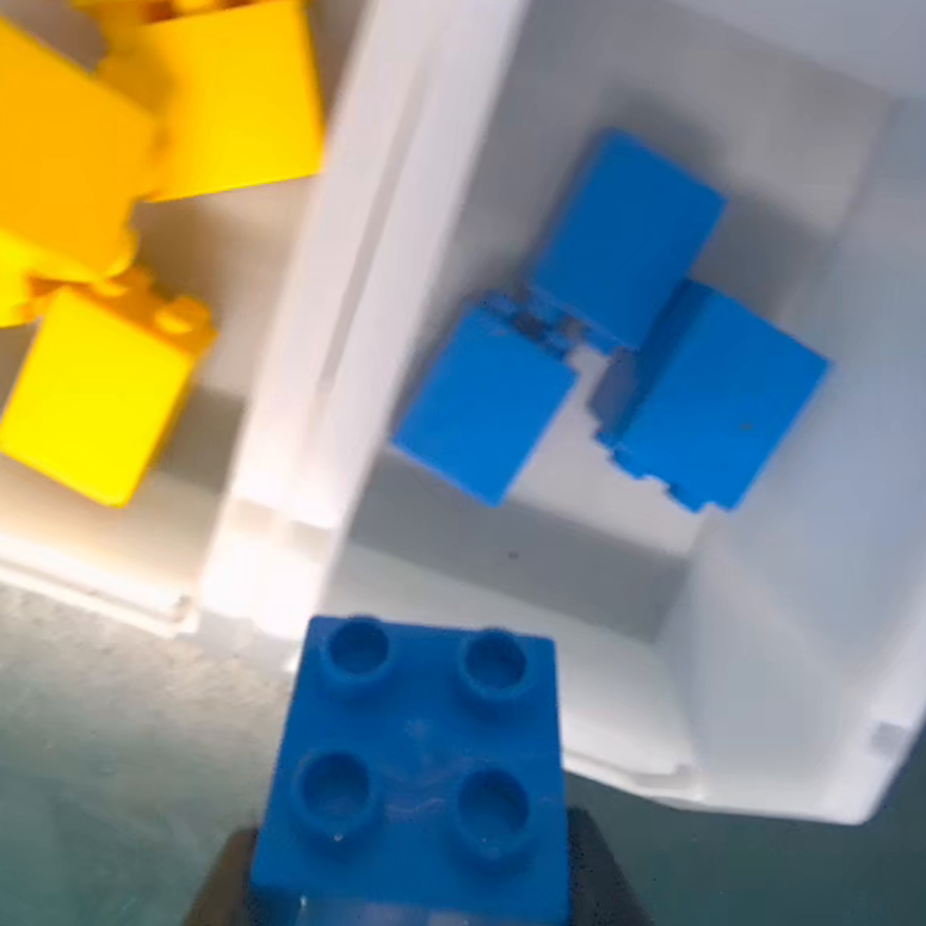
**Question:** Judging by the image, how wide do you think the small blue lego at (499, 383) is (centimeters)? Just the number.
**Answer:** 3.1

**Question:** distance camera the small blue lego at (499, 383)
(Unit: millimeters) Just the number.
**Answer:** 194

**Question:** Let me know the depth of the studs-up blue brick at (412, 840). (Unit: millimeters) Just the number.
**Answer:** 81

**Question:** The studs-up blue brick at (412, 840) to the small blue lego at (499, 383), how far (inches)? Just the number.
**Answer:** 4.9

